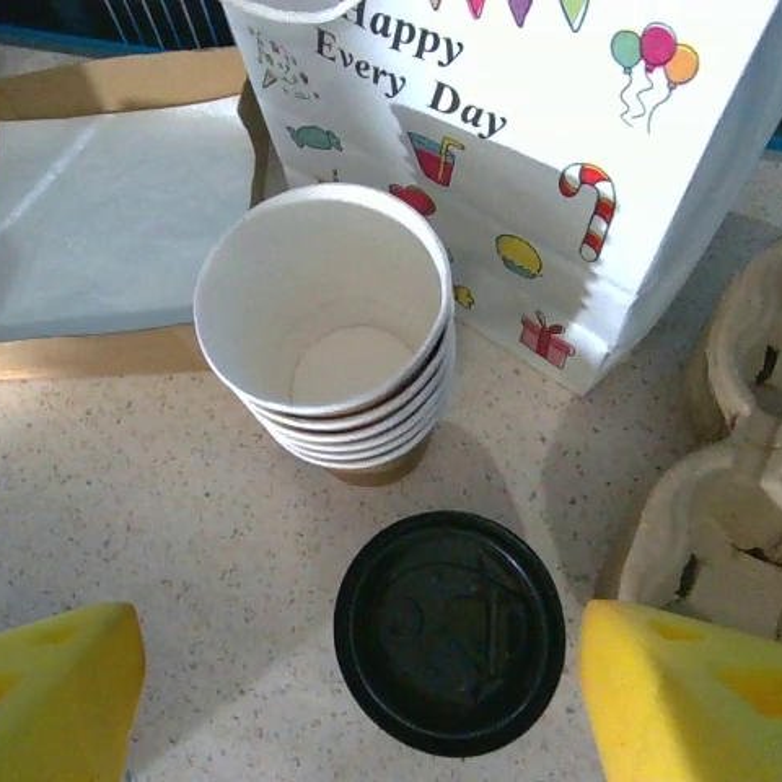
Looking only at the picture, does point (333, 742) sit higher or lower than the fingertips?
Point (333, 742) is lower in the picture.
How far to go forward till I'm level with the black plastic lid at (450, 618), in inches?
Something like 5.1in.
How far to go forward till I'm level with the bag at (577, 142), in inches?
Something like 6.1in.
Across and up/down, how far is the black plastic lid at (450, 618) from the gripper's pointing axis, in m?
Move the gripper 0.040m right and 0.127m down.
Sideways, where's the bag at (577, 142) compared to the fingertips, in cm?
Estimate: 7.2cm right.
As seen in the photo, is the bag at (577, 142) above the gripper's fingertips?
Yes.
